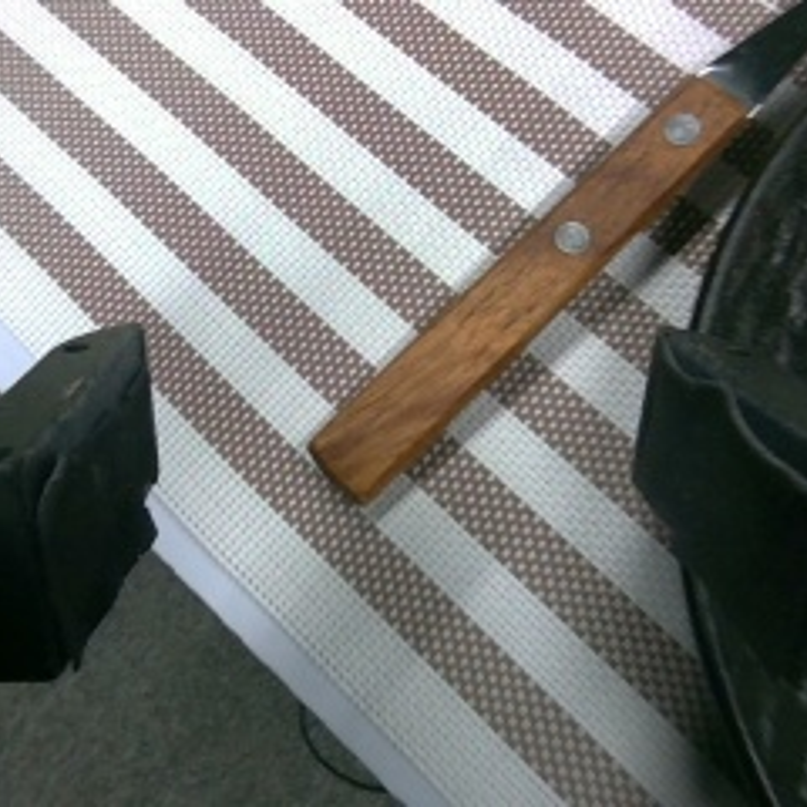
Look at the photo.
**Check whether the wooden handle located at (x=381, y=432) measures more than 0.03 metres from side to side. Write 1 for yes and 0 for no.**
0

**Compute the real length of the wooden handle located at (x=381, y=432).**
About 0.098 metres, I think.

